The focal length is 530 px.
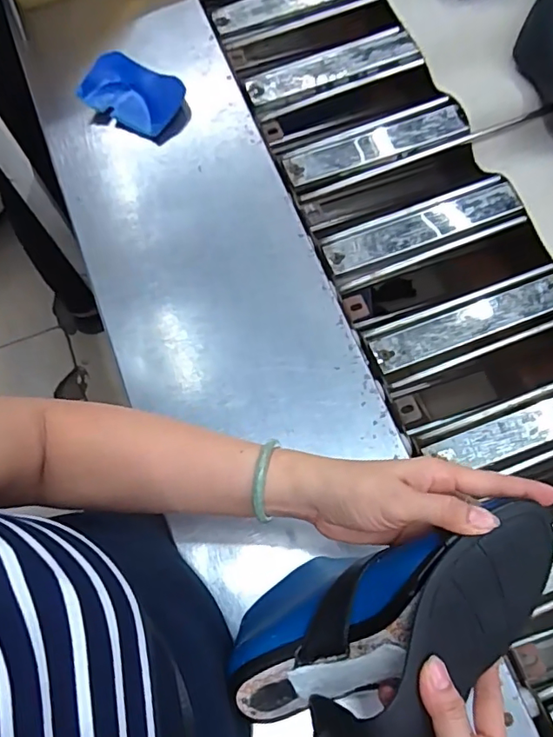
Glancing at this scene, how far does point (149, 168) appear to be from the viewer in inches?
25.78

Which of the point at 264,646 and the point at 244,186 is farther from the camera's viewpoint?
the point at 244,186

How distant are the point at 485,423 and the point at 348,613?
0.283 m

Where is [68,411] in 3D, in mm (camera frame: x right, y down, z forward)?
(-144, 32, 368)

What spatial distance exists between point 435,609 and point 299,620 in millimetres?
111

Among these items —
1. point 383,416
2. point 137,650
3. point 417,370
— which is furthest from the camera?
point 417,370

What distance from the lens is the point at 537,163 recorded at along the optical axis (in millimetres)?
695

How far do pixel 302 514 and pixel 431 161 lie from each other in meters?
0.537

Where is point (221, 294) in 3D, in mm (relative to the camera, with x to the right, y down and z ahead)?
(-59, -76, 587)

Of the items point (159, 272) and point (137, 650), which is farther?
point (159, 272)

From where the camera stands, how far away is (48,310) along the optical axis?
1458mm

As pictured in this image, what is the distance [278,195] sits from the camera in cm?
63.1

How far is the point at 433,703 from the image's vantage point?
10.86 inches

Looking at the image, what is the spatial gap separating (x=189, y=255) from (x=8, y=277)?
1028mm

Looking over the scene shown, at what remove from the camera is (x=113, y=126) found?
0.688 m

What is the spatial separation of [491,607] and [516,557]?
0.115ft

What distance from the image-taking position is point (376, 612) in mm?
329

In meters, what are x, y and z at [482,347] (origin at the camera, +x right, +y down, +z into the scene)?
(0.227, -0.021, 0.580)

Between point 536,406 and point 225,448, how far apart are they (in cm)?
36.3

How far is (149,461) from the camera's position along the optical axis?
0.360 metres

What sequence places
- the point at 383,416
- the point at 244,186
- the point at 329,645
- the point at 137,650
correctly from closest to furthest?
1. the point at 137,650
2. the point at 329,645
3. the point at 383,416
4. the point at 244,186

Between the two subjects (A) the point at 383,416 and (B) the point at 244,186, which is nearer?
(A) the point at 383,416

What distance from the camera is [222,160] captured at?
2.158ft
